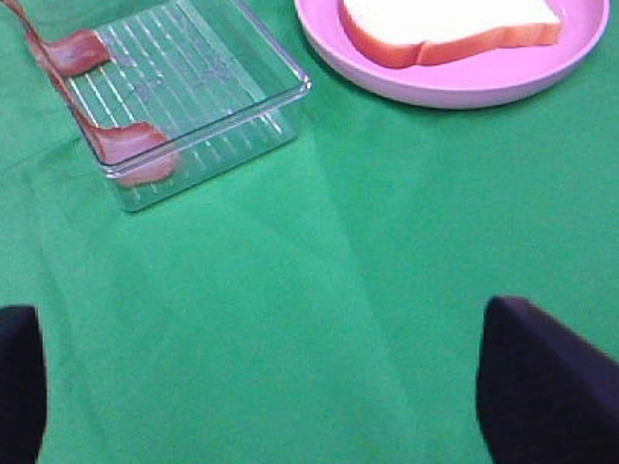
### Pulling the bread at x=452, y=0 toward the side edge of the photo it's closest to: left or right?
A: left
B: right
B

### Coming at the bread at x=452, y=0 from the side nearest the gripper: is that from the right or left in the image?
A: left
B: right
A

